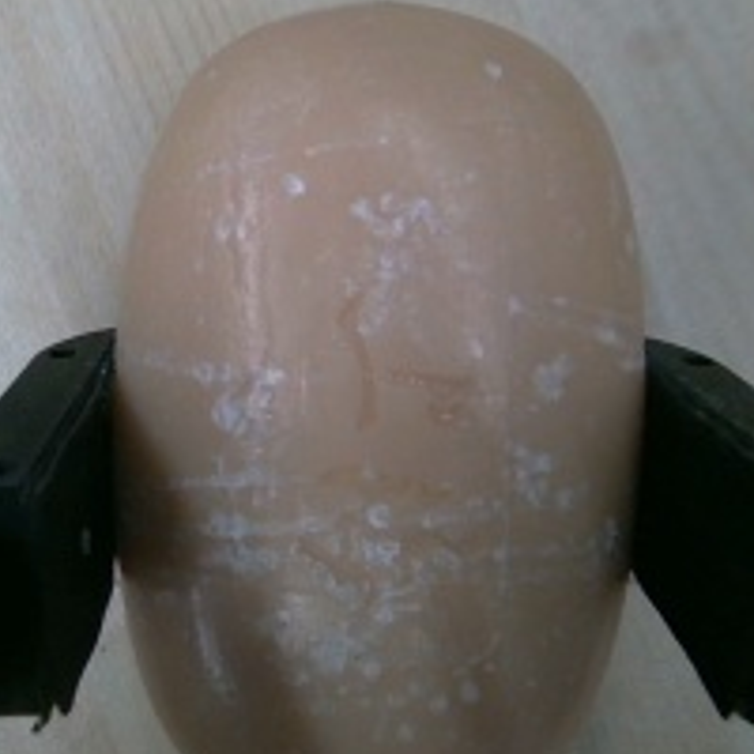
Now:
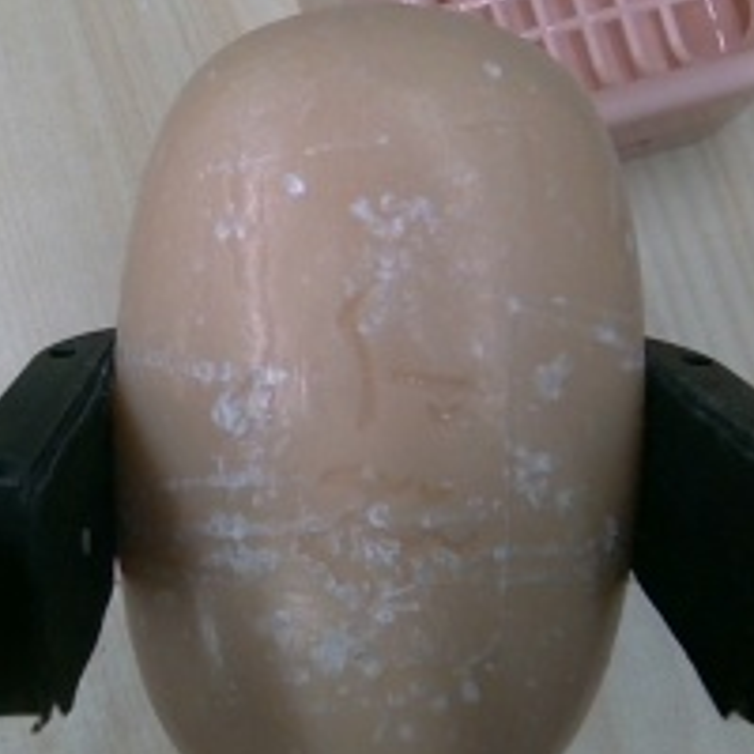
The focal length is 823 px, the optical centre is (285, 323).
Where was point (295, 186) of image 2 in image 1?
moved
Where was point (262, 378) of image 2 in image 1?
moved
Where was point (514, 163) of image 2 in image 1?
moved
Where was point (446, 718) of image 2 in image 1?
moved
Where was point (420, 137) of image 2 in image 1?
moved
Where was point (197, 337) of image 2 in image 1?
moved
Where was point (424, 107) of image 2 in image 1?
moved
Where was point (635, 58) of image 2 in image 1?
out of view
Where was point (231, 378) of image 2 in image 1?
moved
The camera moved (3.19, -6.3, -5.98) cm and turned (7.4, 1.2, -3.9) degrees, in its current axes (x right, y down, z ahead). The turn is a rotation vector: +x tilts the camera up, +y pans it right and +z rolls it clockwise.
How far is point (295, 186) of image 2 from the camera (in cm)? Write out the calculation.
Match in image 1: it moved, so can't triangulate
Depth ≈ 7.2 cm
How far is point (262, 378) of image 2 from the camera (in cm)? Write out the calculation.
Match in image 1: it moved, so can't triangulate
Depth ≈ 7.2 cm
